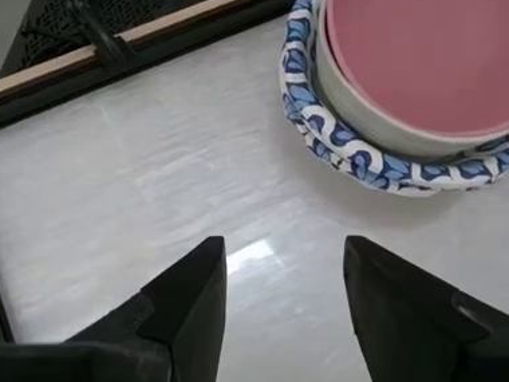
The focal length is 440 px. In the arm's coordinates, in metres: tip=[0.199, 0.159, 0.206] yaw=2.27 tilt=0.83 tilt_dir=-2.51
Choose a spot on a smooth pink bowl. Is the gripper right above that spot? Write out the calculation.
Smooth pink bowl: at (457, 11)
Where the gripper would land: (237, 350)
Error right in the image ≈ 0.141 m
Error up in the image ≈ 0.204 m
Image right, in the arm's axes = (cos(yaw), sin(yaw)) = (cos(2.27), sin(2.27)) = (-0.644, 0.765)
Image up, in the arm's axes = (-sin(yaw), cos(yaw)) = (-0.765, -0.644)
Move = error right * image right + error up * image up = 0.141 * (-0.644, 0.765) + 0.204 * (-0.765, -0.644) = (-0.247, -0.024) m
Goal = tip + move = (0.199, 0.159) + (-0.247, -0.024) = (-0.048, 0.135) m
Distance to move = sqrt((-0.247)^2 + (-0.024)^2) = 0.248 m
Lined up (within 0.02 m)? 0.248 >= 0.02, so no
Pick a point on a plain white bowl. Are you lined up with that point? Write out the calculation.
Plain white bowl: at (399, 138)
Where the gripper would land: (237, 350)
Error right in the image ≈ 0.091 m
Error up in the image ≈ 0.109 m
Image right, in the arm's axes = (cos(yaw), sin(yaw)) = (cos(2.27), sin(2.27)) = (-0.644, 0.765)
Image up, in the arm's axes = (-sin(yaw), cos(yaw)) = (-0.765, -0.644)
Move = error right * image right + error up * image up = 0.091 * (-0.644, 0.765) + 0.109 * (-0.765, -0.644) = (-0.142, -0.001) m
Goal = tip + move = (0.199, 0.159) + (-0.142, -0.001) = (0.057, 0.158) m
Distance to move = sqrt((-0.142)^2 + (-0.001)^2) = 0.142 m
Lined up (within 0.02 m)? 0.142 >= 0.02, so no
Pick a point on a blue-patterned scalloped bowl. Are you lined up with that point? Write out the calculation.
Blue-patterned scalloped bowl: at (474, 169)
Where the gripper would land: (237, 350)
Error right in the image ≈ 0.145 m
Error up in the image ≈ 0.100 m
Image right, in the arm's axes = (cos(yaw), sin(yaw)) = (cos(2.27), sin(2.27)) = (-0.644, 0.765)
Image up, in the arm's axes = (-sin(yaw), cos(yaw)) = (-0.765, -0.644)
Move = error right * image right + error up * image up = 0.145 * (-0.644, 0.765) + 0.100 * (-0.765, -0.644) = (-0.170, 0.047) m
Goal = tip + move = (0.199, 0.159) + (-0.170, 0.047) = (0.029, 0.206) m
Distance to move = sqrt((-0.170)^2 + 0.047^2) = 0.176 m
Lined up (within 0.02 m)? 0.176 >= 0.02, so no
